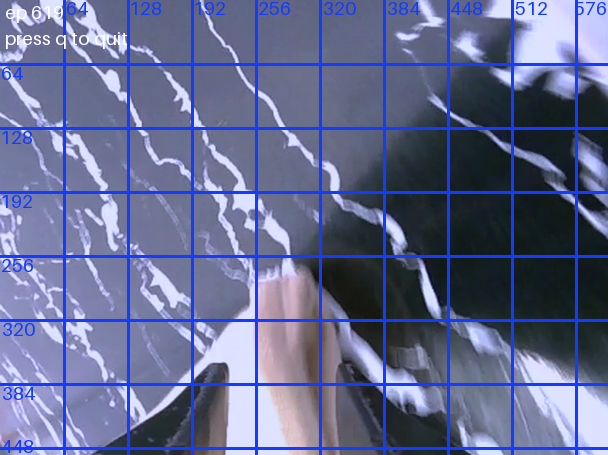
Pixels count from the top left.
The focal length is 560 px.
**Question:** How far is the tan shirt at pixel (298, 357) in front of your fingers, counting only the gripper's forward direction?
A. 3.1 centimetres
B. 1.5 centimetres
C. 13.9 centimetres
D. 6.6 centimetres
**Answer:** B

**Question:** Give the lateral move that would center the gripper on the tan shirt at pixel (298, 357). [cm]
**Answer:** right: 0.5 centimetres

